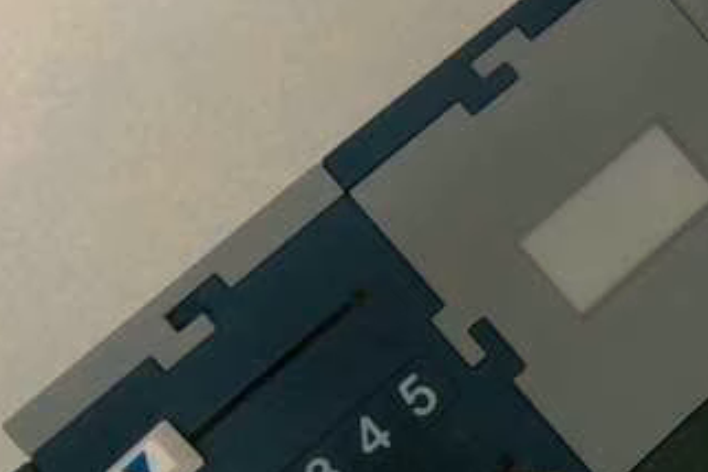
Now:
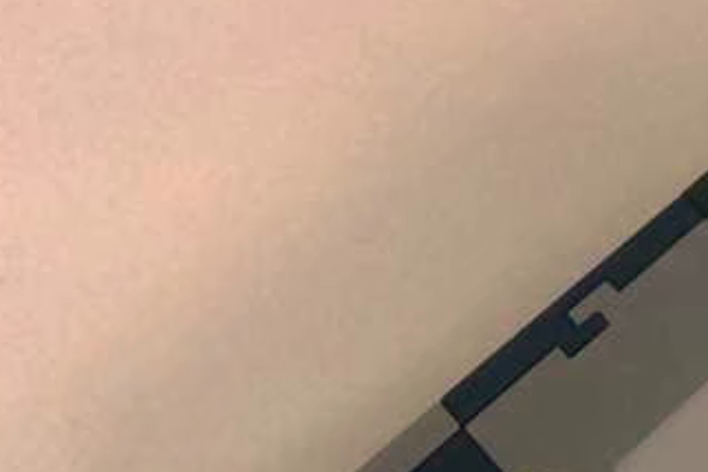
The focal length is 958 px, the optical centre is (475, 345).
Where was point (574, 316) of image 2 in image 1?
[478, 67]
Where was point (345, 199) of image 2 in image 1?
out of view
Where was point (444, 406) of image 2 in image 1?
[325, 168]
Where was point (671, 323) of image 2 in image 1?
[591, 78]
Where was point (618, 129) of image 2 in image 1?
out of view
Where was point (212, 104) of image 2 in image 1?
out of view
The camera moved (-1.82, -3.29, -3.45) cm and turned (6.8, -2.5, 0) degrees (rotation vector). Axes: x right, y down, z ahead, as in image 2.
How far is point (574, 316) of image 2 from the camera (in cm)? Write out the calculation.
Match in image 1: (478, 67)
Lens distortion: small
Without the rotation = (478, 67) rotated by (-6.8, 2.5, 0) degrees = (519, 186)
Disparity in y = 186 - 316 = -130 px
Pixels from centre = 186 - 345 = -159 px
Depth = (focal length * move down - pixels from centre * move ahead) / disparity = (958 * (-3.29) - (-159) * (-3.45)) / (-130) = (-3151.82 - 548.55) / (-130) = -3700.37 / (-130) = 28.5 cm
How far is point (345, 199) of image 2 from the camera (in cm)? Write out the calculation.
Match in image 1: out of view, so can't triangulate
Estimated depth ~ 37.8 cm
